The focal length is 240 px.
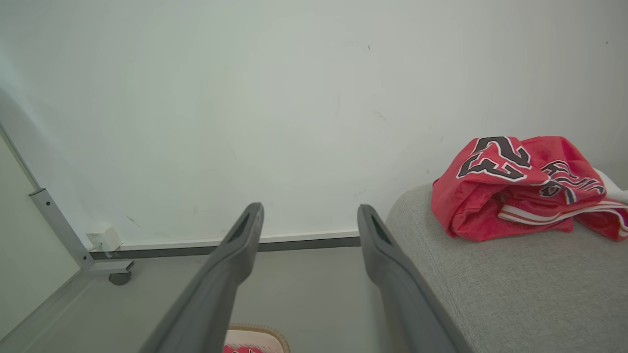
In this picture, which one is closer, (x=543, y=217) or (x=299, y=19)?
(x=543, y=217)

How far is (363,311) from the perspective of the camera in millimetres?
618

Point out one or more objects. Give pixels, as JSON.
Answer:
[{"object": "jersey", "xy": [514, 187]}]

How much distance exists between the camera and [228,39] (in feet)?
1.883

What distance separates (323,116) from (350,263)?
0.460 metres

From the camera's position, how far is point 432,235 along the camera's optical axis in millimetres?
343

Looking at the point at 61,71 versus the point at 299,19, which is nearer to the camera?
the point at 299,19

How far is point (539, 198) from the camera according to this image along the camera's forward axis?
0.815 ft

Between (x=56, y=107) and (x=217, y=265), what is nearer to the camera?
(x=217, y=265)

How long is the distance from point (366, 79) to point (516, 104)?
14.94 inches

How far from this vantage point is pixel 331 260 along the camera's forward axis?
0.798m

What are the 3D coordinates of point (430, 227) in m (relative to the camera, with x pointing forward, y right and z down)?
(0.356, 0.176, 0.048)

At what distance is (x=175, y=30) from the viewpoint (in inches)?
22.59

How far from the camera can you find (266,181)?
2.443 ft

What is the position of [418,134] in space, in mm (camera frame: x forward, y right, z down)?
(636, 281, -164)

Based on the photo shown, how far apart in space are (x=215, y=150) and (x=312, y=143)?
293 millimetres

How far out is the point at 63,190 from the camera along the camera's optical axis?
0.838 meters

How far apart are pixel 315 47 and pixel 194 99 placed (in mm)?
353
